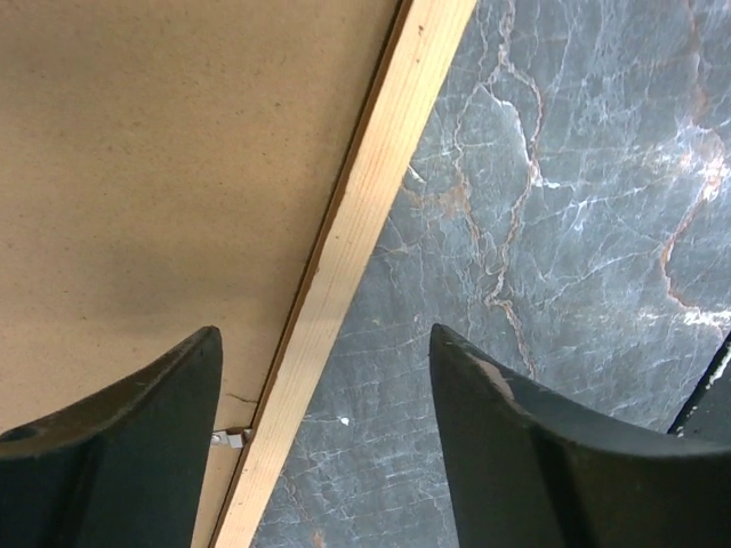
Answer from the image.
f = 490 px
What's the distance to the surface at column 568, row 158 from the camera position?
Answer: 16.5 cm
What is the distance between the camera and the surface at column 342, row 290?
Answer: 15.5 cm
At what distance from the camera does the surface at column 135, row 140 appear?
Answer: 13.0 cm
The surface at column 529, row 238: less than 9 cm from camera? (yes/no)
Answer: no
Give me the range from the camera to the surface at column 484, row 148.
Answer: 15.9 cm
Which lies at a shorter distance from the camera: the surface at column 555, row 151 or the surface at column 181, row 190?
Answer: the surface at column 181, row 190
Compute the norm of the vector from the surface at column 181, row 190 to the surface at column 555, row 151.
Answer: 11.8 cm
